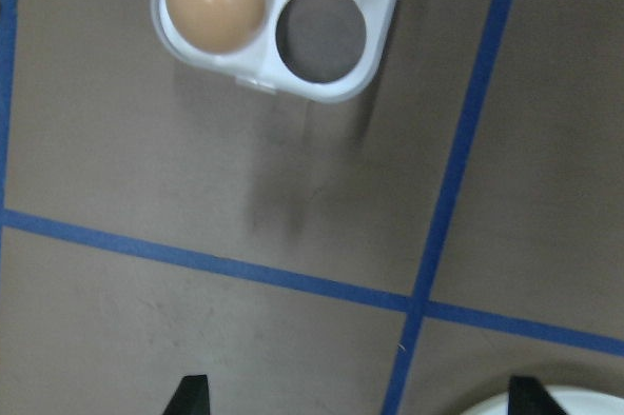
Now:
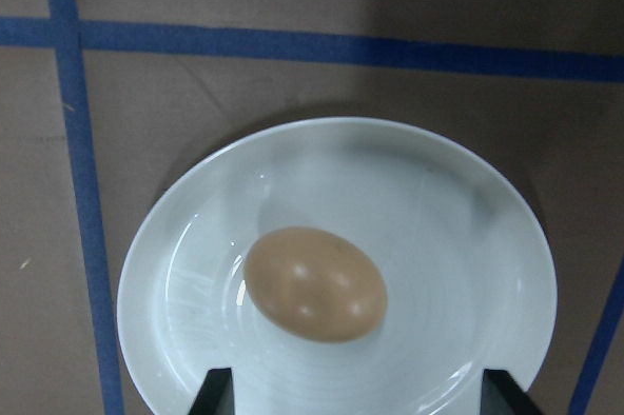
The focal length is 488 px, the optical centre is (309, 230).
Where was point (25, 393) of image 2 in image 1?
out of view
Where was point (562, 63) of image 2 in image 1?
out of view
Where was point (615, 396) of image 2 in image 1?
out of view
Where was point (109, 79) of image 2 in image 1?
[433, 334]
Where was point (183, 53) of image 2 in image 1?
[485, 327]
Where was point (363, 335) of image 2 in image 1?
out of view
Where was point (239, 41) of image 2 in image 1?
[522, 325]
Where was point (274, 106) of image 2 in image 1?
[532, 365]
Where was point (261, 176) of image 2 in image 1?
hidden
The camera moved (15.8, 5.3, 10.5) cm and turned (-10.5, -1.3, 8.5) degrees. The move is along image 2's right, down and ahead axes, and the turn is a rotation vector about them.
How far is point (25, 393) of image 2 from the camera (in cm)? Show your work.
Same point in image 1: out of view, so can't triangulate
Depth by eye ~ 24.4 cm
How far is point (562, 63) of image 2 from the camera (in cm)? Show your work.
Same point in image 1: out of view, so can't triangulate
Depth by eye ~ 18.4 cm
